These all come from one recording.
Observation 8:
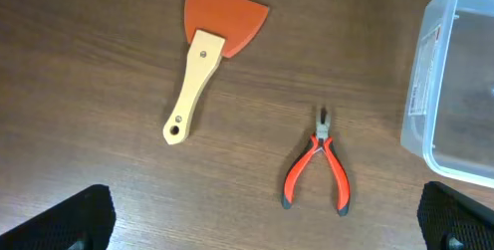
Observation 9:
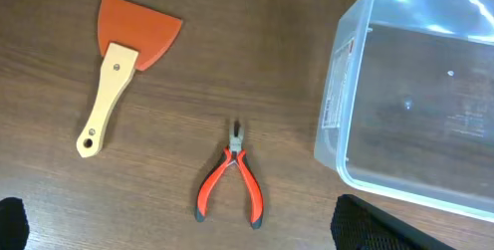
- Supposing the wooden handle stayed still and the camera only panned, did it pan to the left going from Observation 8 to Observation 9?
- No.
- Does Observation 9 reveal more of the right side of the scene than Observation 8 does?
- Yes.
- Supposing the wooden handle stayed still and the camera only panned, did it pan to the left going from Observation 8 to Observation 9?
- No.
